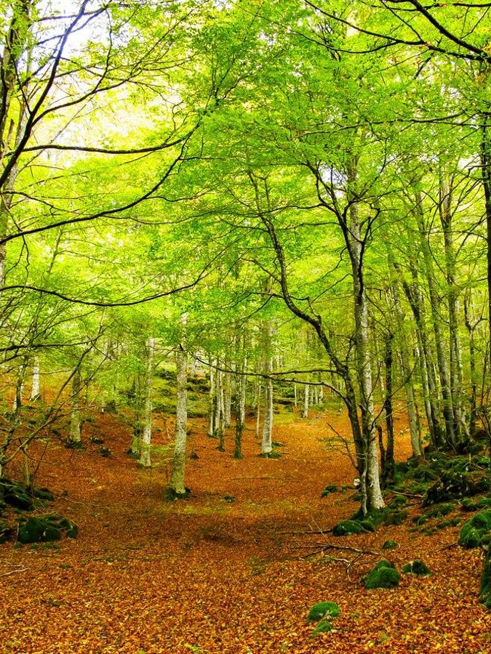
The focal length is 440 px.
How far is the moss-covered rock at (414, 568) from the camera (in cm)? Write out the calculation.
Edges: (401, 568), (431, 573)
Physical size ~ 42.1 cm
Size in pixels = sqrt((431 - 401)**2 + (573 - 568)**2) = 30 px
Depth = focal length * physical size / size in pixels = 440 * 42.1 / 30 = 617.5 cm
